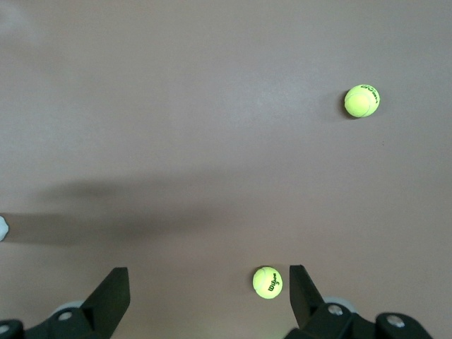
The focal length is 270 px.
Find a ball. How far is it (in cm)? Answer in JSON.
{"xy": [363, 97], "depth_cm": 54.1}
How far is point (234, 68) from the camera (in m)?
0.596
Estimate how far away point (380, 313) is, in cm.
67.4
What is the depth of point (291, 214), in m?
0.642
